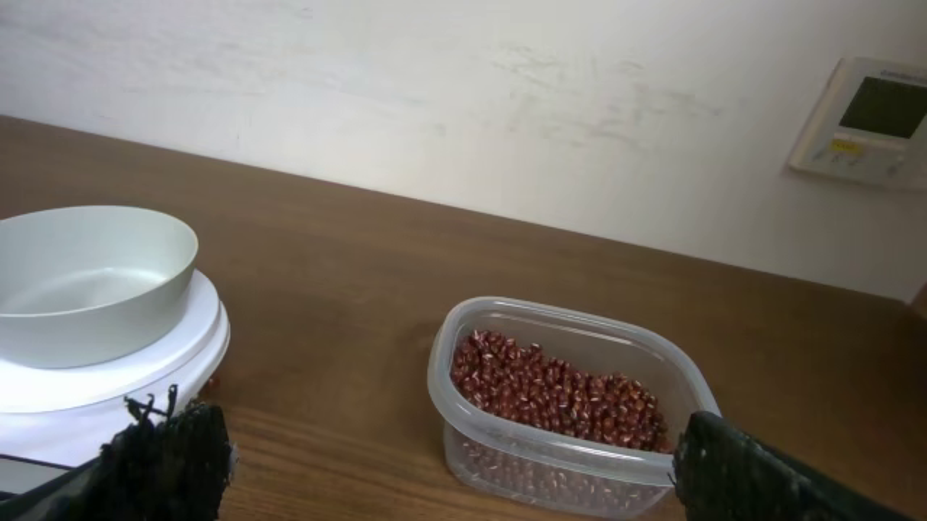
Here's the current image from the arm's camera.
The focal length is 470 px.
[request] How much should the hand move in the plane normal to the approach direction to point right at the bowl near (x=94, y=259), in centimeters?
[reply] Left: 24.7 cm, down: 5.9 cm.
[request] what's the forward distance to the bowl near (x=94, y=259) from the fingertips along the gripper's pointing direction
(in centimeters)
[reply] 21.1 cm.
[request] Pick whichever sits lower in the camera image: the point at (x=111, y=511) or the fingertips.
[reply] The point at (x=111, y=511).
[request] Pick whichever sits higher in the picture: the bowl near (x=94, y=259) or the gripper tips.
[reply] The bowl near (x=94, y=259).
